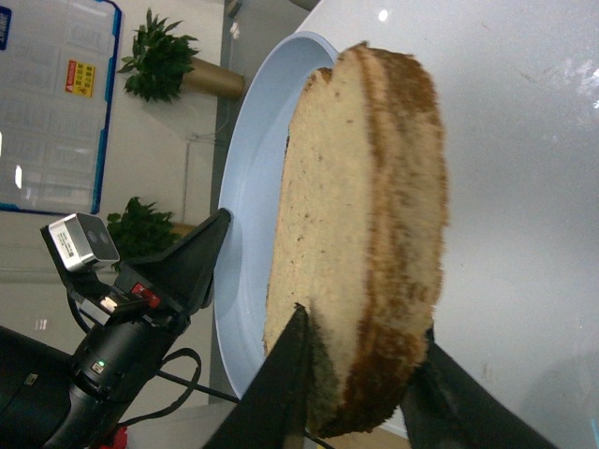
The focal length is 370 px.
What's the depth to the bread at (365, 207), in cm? 7.2 centimetres
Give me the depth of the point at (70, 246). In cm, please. 25.9 centimetres
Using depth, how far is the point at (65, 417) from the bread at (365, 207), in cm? 28.8 centimetres
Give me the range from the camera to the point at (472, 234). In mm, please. 419 millimetres
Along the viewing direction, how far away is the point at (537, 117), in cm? 36.7 centimetres
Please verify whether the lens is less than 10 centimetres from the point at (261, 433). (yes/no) yes
